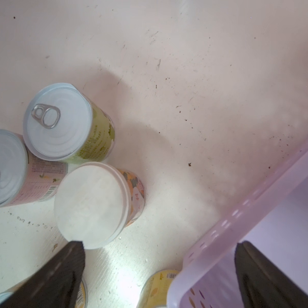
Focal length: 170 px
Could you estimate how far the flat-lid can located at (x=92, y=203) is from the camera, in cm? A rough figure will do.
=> 15 cm
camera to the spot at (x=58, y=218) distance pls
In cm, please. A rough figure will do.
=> 15 cm
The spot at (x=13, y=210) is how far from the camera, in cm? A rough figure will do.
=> 24 cm
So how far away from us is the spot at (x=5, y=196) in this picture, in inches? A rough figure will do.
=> 7 in
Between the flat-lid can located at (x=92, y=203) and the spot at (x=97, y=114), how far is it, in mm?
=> 90 mm
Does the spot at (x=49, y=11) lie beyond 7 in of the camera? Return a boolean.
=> True
